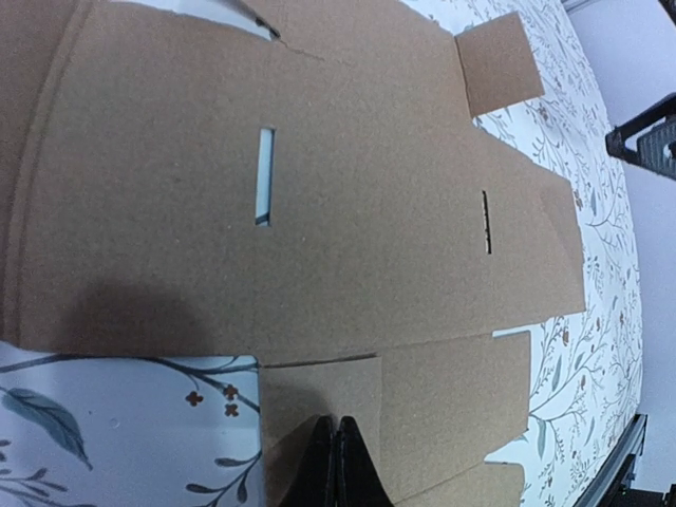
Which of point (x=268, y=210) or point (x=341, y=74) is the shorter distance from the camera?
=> point (x=268, y=210)
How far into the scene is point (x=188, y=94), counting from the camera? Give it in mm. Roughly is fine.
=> 90 mm
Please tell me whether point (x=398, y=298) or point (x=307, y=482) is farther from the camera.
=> point (x=398, y=298)
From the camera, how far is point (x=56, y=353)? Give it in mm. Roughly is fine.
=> 64 mm
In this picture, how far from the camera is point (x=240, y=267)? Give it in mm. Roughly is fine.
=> 92 mm
